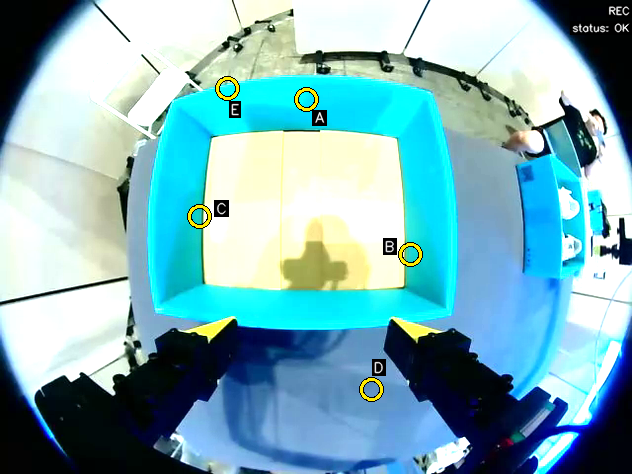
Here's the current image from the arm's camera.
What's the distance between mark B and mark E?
377 mm

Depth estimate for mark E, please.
208 mm

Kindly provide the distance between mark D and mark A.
538 mm

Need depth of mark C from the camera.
327 mm

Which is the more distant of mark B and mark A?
Mark B

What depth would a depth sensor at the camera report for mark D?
344 mm

